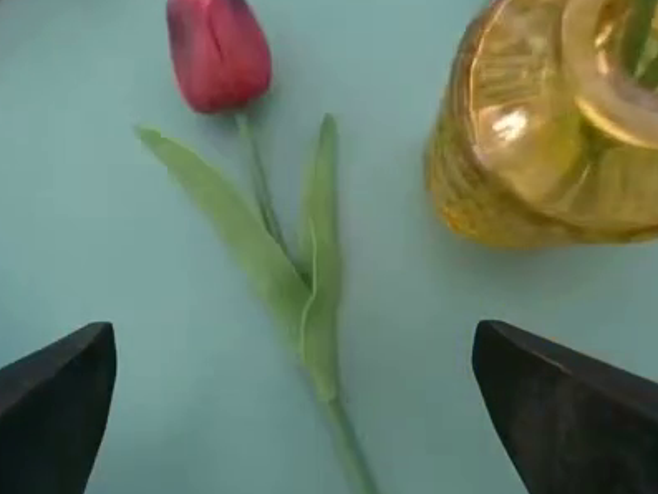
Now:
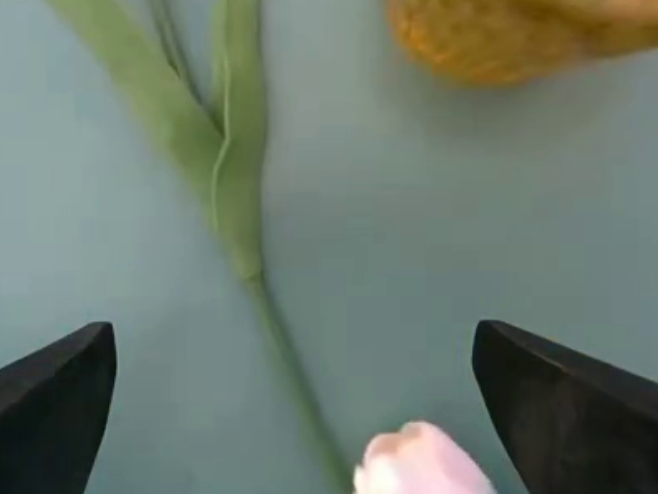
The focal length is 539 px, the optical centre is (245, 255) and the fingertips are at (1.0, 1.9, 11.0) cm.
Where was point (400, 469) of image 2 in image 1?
out of view
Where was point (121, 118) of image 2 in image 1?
[232, 276]
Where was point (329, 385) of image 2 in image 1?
[395, 493]
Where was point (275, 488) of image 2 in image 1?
out of view
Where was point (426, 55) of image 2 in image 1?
[463, 229]
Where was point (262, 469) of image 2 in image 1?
out of view
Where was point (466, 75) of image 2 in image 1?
[492, 244]
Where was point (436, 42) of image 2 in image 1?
[470, 222]
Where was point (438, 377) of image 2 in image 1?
[490, 488]
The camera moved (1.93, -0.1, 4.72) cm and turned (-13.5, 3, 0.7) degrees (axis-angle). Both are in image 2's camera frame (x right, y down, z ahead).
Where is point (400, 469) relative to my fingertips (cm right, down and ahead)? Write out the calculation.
Match in image 1: out of view, so can't triangulate
Estimated depth ≈ 14.9 cm
Right of the camera = (x - centre x) × depth / focal length = (400 - 245) × 14.9 / 539 = 4.3 cm
Down from the camera = (y - centre y) × depth / focal length = (469 - 255) × 14.9 / 539 = 5.9 cm
Offset = (right, down, depth) - fingertips = (4.3, 5.9, 14.9) - (1.0, 1.9, 11.0) = (3.3, 4.0, 3.9) cm
Would the fingertips close on that exact spot? no
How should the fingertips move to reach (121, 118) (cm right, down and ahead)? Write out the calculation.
Match in image 1: (232, 276)
Lens distortion: small
With the camera's turn undone = (232, 276) rotated by (13.5, -3, -0.7) degrees = (203, 148)
Shift in x = 203 - 121 = 82 px
Pixels from centre = 203 - 245 = -42 px
Depth = (focal length × move right - pixels from centre × move ahead) / shift = (539 × 1.93 - (-42) × 4.72) / 82 = (1040.27 - (-198.24)) / 82 = 1238.51 / 82 = 15.1 cm
Right of the camera = (x - centre x) × depth / focal length = (121 - 245) × 15.1 / 539 = -3.5 cm
Down from the camera = (y - centre y) × depth / focal length = (118 - 255) × 15.1 / 539 = -3.8 cm
Offset = (right, down, depth) - fingertips = (-3.5, -3.8, 15.1) - (1.0, 1.9, 11.0) = (-4.5, -5.7, 4.1) cm
Would the fingertips close on that exact spot? no
